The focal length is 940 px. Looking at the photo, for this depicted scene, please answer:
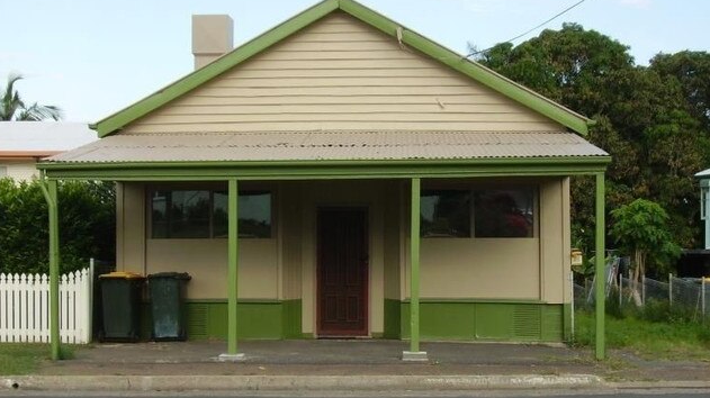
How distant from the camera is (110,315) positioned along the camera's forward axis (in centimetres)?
1494

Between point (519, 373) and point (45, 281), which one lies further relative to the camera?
point (45, 281)

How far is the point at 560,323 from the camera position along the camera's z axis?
15.1 m

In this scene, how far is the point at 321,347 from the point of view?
14.3 metres

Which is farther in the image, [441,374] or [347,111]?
[347,111]

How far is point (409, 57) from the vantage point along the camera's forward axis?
15.2m

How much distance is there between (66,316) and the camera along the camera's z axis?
1488cm

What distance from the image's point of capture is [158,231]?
15.7 metres

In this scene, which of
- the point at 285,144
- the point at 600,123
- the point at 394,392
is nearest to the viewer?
the point at 394,392

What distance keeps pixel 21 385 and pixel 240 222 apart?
5121mm

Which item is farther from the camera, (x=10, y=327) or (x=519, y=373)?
(x=10, y=327)

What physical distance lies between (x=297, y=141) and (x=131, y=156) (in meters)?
2.55

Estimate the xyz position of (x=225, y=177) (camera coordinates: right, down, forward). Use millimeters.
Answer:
(-1796, -305, 13050)

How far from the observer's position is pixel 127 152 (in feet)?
45.3

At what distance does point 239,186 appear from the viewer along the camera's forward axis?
1550 cm

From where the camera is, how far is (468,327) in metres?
15.1

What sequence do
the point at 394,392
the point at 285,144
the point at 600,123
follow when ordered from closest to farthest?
the point at 394,392, the point at 285,144, the point at 600,123

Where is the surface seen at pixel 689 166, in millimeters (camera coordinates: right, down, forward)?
(13296, -1276, 37380)

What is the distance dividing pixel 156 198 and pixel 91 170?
8.50 feet

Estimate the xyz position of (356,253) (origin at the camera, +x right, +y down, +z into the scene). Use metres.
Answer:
(0.02, 0.91, 15.64)

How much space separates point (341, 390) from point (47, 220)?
6.78 meters

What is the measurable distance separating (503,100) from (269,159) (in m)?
4.33

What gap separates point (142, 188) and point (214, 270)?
1.84m
